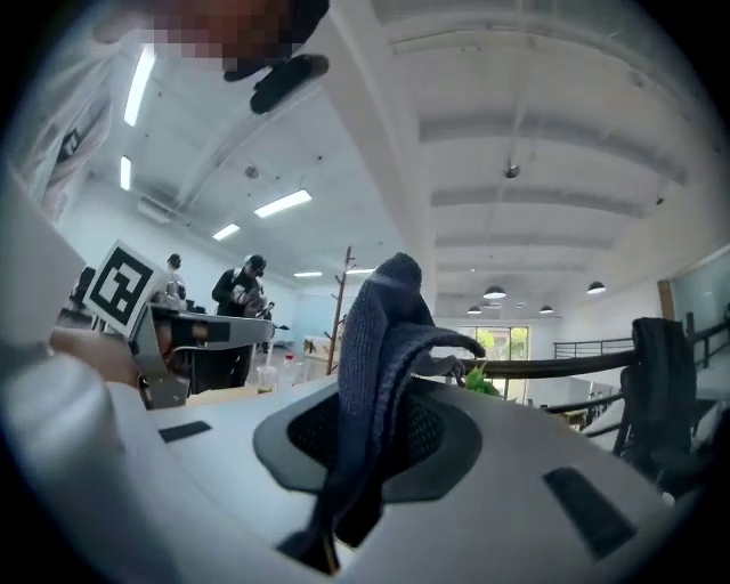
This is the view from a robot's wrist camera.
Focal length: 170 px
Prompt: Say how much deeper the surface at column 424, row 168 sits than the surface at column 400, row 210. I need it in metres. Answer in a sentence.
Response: Depth-wise, the surface at column 424, row 168 exceeds the surface at column 400, row 210 by 0.86 m.

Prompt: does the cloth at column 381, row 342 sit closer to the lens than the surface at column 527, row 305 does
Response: Yes.

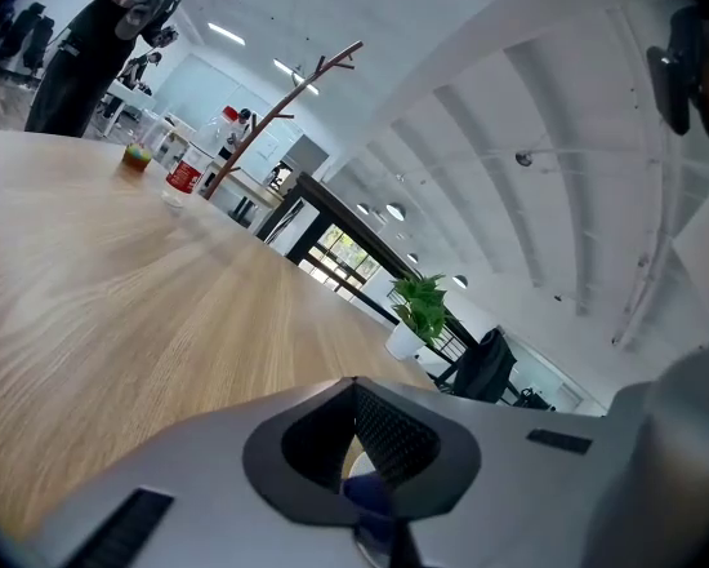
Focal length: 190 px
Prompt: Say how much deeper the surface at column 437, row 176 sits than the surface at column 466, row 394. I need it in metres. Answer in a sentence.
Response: Depth-wise, the surface at column 437, row 176 exceeds the surface at column 466, row 394 by 2.79 m.

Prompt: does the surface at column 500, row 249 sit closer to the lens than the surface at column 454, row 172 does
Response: No.

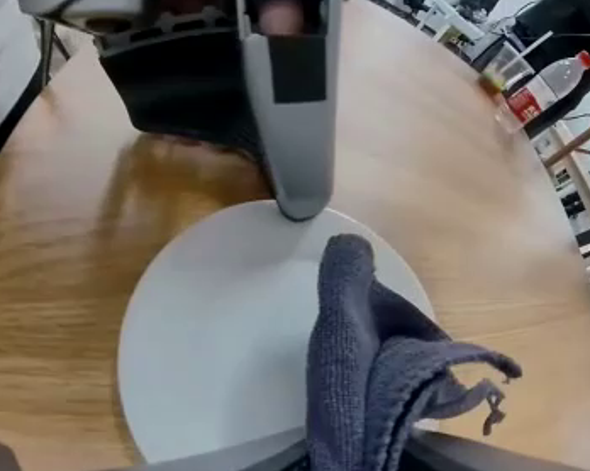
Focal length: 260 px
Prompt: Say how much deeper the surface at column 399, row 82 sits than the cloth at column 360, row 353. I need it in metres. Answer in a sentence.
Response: Depth-wise, the surface at column 399, row 82 exceeds the cloth at column 360, row 353 by 0.22 m.

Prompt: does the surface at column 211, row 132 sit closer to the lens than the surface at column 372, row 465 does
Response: No.

